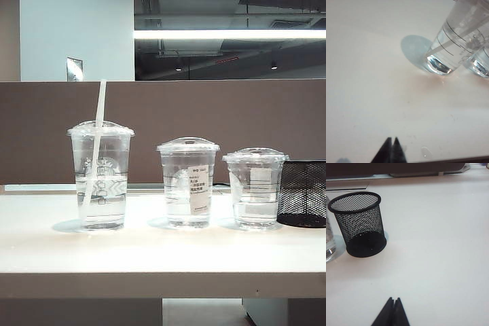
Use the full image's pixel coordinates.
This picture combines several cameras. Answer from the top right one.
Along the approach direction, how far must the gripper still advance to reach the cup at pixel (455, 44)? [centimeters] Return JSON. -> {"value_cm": 17.9}
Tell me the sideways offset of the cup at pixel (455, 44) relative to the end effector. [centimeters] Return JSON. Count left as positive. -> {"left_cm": -8.4}
